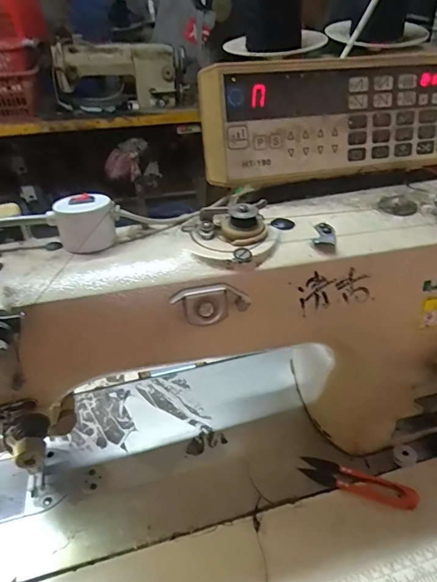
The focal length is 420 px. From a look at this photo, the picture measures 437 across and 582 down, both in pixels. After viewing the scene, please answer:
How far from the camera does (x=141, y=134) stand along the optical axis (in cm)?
155.3

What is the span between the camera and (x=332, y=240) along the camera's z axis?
0.916 feet

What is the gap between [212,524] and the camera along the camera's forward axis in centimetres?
36.1

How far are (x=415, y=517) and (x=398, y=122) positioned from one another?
33.0 centimetres

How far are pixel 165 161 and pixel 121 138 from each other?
0.188 metres

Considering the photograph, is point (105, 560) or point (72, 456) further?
point (72, 456)

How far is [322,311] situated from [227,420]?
204 millimetres

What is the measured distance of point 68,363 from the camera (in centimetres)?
26.0

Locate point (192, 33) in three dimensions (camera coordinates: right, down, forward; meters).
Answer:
(-0.091, -0.904, 1.490)

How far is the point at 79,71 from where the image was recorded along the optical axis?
1.412 meters

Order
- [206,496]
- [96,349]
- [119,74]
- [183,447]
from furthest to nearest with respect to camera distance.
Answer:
[119,74]
[183,447]
[206,496]
[96,349]

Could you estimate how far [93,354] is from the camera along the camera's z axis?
0.852ft

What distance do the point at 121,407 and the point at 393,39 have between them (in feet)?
1.758

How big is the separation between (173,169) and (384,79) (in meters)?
1.453

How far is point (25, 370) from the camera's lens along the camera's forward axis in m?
0.254

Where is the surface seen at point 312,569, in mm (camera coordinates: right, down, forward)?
(74, 220, 335)

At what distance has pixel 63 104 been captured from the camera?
57.01 inches

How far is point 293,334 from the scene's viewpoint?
0.293 metres

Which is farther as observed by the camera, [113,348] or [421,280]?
[421,280]

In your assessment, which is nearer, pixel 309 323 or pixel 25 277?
pixel 25 277

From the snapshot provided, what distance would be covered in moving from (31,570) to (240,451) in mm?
198

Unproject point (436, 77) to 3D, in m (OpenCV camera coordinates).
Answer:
(0.173, -0.170, 0.338)

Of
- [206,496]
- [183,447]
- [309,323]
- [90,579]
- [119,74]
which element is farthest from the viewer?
[119,74]
